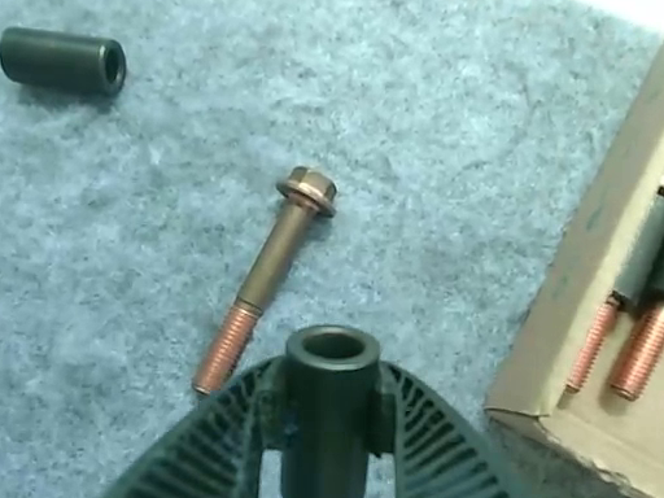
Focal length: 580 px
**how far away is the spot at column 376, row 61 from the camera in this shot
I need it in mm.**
208 mm or so.

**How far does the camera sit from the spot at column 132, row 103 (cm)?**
Looks like 20.5 cm.

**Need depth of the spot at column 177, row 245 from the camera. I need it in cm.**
Roughly 19.1 cm from the viewpoint.

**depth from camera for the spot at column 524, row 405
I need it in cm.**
About 13.5 cm from the camera.

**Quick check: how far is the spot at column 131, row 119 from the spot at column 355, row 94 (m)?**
I'd say 0.077 m.

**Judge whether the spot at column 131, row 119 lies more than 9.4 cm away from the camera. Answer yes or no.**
Yes.

